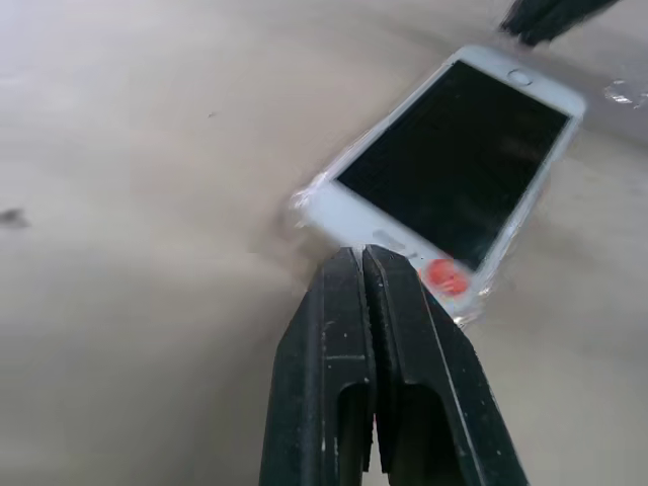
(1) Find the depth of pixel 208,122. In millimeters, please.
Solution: 128 millimeters.
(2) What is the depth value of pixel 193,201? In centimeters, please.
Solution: 11.1 centimeters, roughly.
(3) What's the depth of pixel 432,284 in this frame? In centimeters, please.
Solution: The camera is 10.8 centimeters from pixel 432,284.
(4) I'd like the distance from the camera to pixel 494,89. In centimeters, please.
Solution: Estimated at 16.5 centimeters.
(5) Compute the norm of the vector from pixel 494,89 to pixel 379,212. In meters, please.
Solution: Just about 0.091 meters.
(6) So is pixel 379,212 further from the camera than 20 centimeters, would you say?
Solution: no
